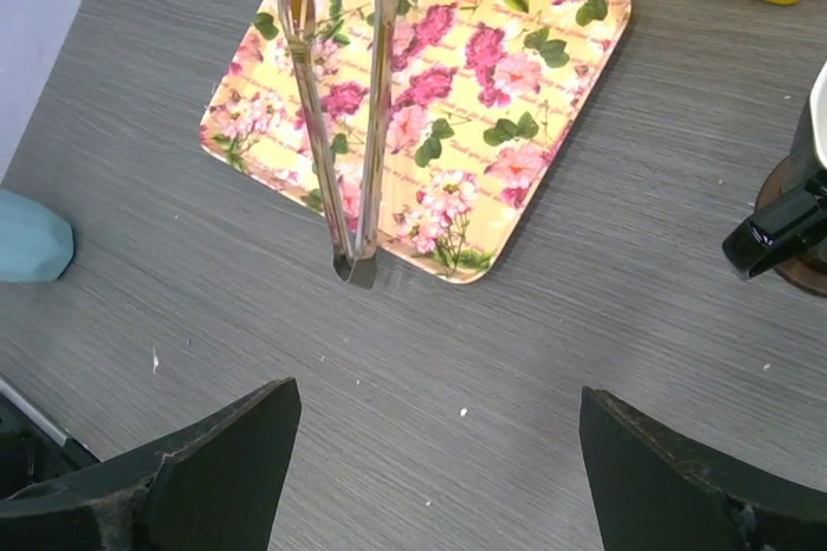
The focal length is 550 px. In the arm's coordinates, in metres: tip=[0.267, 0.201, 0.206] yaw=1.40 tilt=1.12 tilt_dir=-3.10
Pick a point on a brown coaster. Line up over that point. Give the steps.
Brown coaster: pixel (806, 274)
Where the gripper would land: (566, 423)
Error right in the image ~ 0.128 m
Error up in the image ~ 0.075 m
Image right, in the arm's axes = (cos(yaw), sin(yaw)) = (cos(1.40), sin(1.40)) = (0.170, 0.985)
Image up, in the arm's axes = (-sin(yaw), cos(yaw)) = (-0.985, 0.170)
Move = error right * image right + error up * image up = 0.128 * (0.170, 0.985) + 0.075 * (-0.985, 0.170) = (-0.052, 0.139) m
New position = tip + move = (0.267, 0.201) + (-0.052, 0.139) = (0.215, 0.340) m
Length of the move = sqrt((-0.052)**2 + 0.139**2) = 0.148 m
Lined up to begin with (within 0.02 m)? 0.148 >= 0.02, so no
